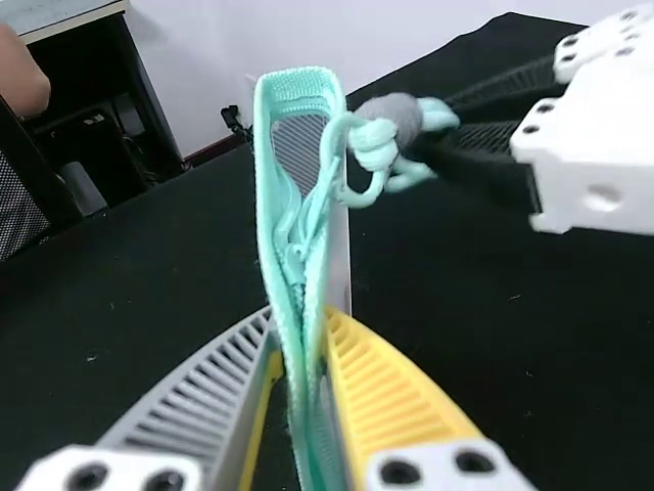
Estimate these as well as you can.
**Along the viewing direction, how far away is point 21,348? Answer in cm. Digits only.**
47.0

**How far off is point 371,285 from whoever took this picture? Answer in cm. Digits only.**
39.9

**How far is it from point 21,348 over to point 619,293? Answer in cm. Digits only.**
53.9

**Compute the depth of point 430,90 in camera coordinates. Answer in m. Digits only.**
0.652

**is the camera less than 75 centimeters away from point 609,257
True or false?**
true

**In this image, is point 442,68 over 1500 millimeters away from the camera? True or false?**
false

